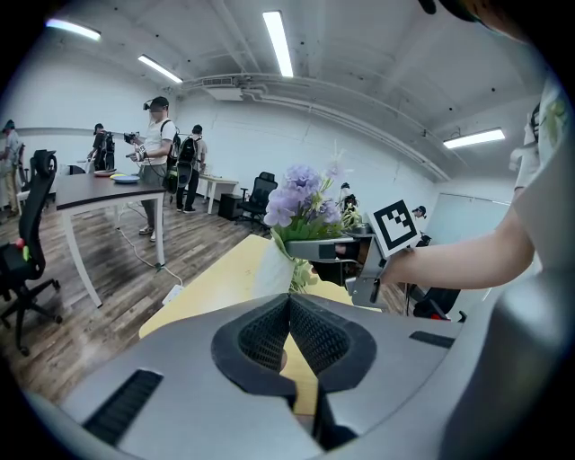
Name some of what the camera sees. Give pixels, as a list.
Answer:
- white vase [259,274]
- flowers [301,193]

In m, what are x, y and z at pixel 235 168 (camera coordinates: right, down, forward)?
(-1.440, -1.669, 3.518)

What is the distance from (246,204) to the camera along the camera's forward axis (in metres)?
2.777

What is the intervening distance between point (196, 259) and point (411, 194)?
5.073 meters

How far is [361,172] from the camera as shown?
3138 millimetres

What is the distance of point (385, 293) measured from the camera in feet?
6.638

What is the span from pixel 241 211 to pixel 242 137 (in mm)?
2126

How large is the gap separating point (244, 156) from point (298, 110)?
6.372 ft

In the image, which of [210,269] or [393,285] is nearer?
[210,269]

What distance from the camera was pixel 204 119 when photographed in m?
3.232

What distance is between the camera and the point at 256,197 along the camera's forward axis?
300.4 cm

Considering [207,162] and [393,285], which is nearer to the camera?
[393,285]

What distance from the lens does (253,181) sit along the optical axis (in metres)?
3.550

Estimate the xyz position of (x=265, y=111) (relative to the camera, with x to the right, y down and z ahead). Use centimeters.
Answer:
(-59.8, -319.0, 305.9)

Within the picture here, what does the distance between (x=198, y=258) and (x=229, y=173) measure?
9.459 ft

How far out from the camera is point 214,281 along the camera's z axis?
14.46 inches

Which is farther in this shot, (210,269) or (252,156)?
(252,156)

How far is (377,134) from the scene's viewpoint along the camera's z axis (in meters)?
2.415
